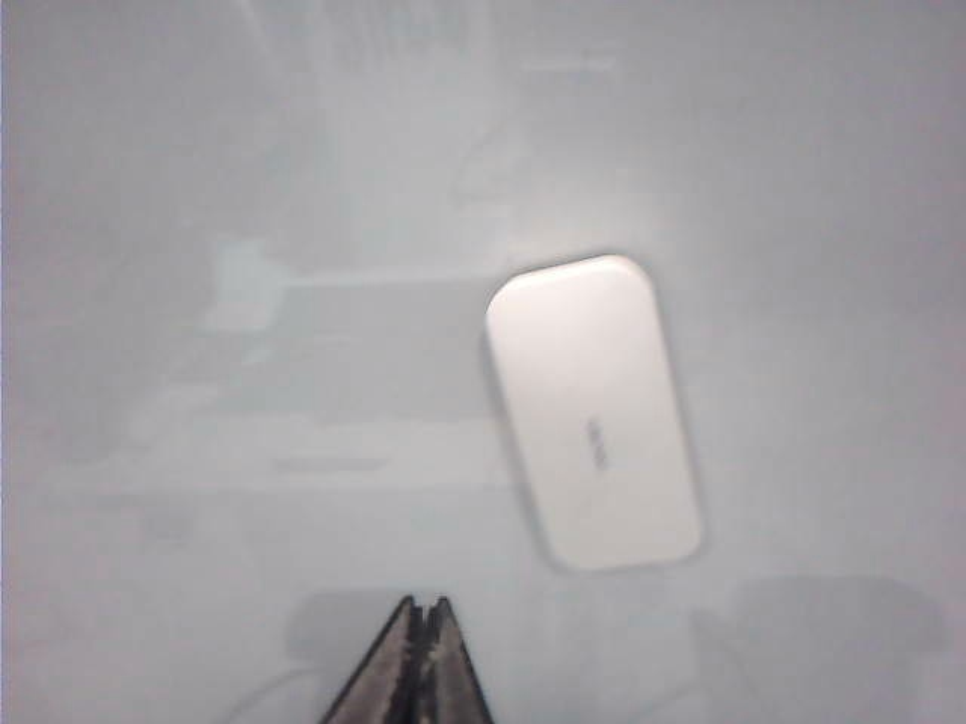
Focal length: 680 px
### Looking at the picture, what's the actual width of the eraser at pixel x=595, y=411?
64 mm

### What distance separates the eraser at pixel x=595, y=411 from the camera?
261 mm

